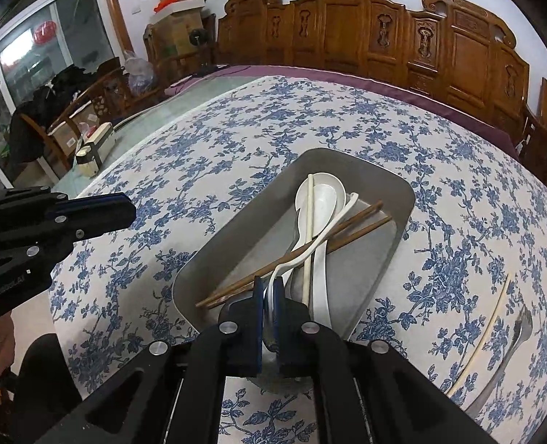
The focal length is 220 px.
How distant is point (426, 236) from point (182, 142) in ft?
1.414

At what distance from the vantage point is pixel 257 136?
35.6 cm

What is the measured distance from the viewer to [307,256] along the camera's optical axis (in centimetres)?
18.1

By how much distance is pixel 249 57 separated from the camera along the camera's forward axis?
130.2 cm

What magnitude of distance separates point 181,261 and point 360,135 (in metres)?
0.330

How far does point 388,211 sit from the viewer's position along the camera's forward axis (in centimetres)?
22.0

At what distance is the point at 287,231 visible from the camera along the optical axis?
0.228 meters

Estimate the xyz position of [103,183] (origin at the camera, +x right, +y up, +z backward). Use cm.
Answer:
(-34.6, 8.1, -35.6)

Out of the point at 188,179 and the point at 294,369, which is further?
the point at 188,179

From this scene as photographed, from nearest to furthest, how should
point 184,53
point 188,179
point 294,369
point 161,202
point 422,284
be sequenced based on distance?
point 294,369
point 422,284
point 161,202
point 188,179
point 184,53

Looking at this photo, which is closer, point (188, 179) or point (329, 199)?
point (329, 199)

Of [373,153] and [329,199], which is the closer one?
[329,199]

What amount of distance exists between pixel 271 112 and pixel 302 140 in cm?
12.9

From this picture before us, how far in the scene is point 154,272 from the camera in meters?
0.216

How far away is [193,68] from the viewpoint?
1.349 m

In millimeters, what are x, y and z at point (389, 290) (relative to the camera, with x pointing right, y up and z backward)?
(105, -61, -176)

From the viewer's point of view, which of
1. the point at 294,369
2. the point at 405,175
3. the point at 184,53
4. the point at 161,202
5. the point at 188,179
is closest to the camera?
the point at 294,369

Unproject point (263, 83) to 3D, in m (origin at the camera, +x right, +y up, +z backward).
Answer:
(-0.026, 0.413, -0.572)

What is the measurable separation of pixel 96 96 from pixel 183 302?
1180 millimetres

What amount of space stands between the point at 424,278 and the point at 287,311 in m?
0.164

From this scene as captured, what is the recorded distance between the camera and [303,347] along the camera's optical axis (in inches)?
2.83

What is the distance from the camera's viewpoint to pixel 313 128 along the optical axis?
0.361 meters

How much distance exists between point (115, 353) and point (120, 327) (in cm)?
3.1
